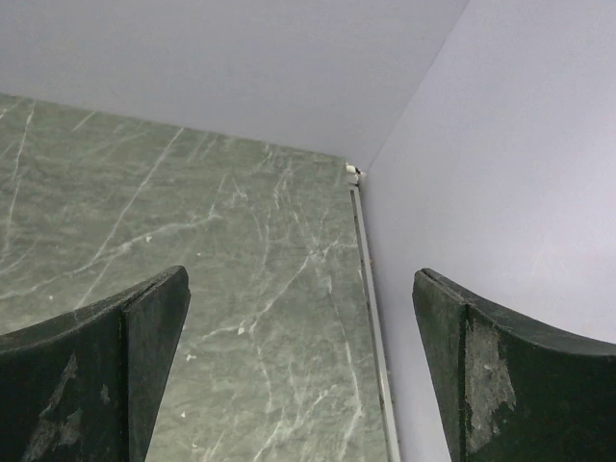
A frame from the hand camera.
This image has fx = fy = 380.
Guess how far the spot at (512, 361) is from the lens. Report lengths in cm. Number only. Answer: 7.8
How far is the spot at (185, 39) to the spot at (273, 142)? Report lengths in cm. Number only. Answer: 24.5
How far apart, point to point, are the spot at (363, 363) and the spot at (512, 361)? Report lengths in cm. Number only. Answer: 50.0
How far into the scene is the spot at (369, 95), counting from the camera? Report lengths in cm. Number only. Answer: 65.8
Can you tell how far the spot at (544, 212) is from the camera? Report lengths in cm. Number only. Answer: 36.1
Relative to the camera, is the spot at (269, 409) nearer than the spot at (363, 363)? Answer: Yep
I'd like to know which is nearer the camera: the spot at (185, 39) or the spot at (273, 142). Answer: spot at (185, 39)
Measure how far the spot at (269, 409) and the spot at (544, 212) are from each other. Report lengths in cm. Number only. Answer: 38.6
